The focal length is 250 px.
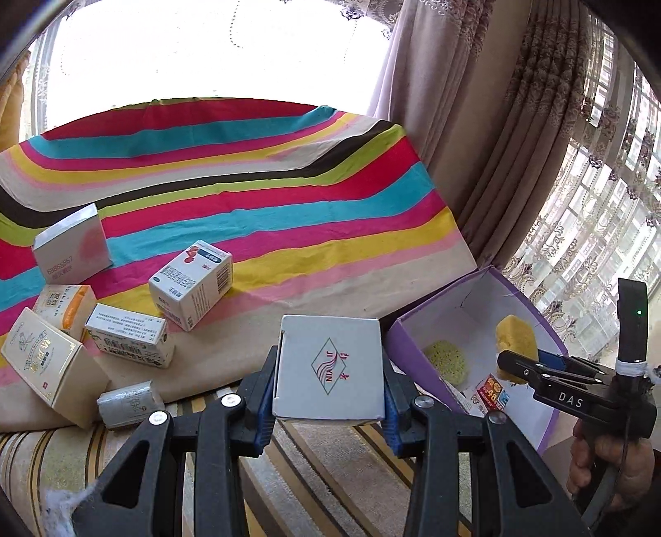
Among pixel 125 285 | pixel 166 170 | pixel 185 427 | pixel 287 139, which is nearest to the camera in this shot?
pixel 185 427

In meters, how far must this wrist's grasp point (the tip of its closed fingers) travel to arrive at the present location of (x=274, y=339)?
0.088

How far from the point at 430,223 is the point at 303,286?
1.016 feet

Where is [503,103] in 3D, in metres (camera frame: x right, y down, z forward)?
(0.681, -0.700, 0.604)

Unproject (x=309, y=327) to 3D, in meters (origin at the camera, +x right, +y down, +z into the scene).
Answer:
(-0.007, 0.017, 0.100)

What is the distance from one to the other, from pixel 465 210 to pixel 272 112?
2.782 ft

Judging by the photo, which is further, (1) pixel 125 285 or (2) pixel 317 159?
(2) pixel 317 159

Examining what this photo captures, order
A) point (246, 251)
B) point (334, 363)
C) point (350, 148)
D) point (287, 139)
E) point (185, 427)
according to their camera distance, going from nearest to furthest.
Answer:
1. point (185, 427)
2. point (334, 363)
3. point (246, 251)
4. point (350, 148)
5. point (287, 139)

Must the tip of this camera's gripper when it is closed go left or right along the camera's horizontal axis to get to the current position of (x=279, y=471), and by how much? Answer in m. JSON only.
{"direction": "left", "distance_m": 0.024}

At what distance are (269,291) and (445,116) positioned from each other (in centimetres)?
69.2

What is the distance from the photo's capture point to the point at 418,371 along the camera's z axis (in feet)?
0.739

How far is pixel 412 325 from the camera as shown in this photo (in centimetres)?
30.8

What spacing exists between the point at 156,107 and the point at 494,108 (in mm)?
1062

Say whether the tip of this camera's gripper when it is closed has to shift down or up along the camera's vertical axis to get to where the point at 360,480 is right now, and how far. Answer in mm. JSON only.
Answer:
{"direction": "down", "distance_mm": 64}

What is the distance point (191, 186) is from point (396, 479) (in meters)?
0.459

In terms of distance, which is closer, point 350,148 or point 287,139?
point 350,148

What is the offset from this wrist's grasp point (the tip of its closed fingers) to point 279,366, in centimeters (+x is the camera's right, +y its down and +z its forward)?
(-1.7, -0.5, -4.0)

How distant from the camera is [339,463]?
0.110m

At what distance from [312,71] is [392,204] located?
47.6 cm

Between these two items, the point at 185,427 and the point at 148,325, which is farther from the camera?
the point at 148,325

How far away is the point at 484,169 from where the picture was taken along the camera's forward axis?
807 mm

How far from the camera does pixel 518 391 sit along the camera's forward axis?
13.19 inches

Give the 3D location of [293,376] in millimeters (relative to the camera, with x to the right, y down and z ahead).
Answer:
(-12, 33, 89)

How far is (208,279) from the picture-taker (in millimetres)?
189

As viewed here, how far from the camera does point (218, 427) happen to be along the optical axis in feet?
0.202

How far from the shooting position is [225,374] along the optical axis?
0.573 ft

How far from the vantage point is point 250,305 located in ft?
0.740
